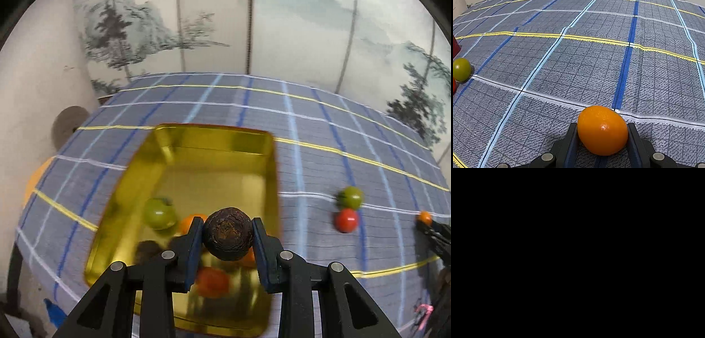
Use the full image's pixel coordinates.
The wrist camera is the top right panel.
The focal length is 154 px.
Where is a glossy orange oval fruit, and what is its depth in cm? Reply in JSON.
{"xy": [603, 130], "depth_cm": 9.4}
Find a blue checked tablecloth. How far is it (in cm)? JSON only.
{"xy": [652, 69], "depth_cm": 17.5}
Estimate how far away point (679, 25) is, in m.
0.26
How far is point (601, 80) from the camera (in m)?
0.16
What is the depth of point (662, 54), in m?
0.19
